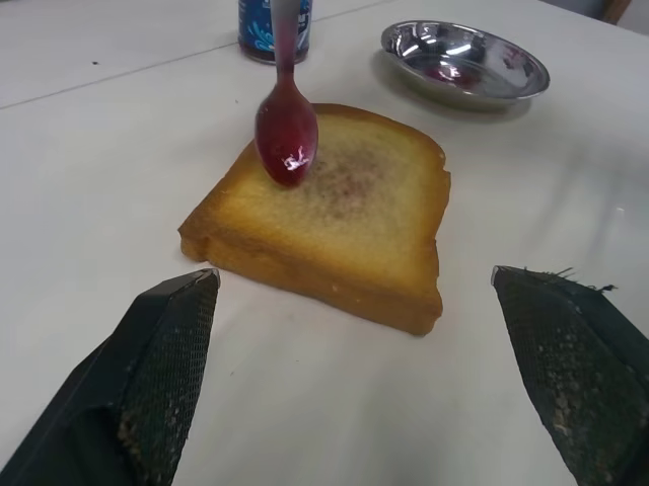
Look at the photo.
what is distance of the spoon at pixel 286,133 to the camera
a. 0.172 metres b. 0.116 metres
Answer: a
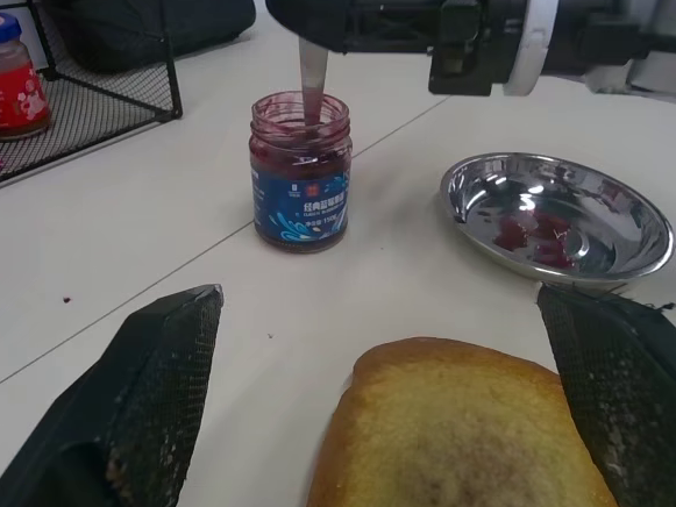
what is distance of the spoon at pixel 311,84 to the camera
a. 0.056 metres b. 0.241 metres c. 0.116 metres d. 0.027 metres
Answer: b
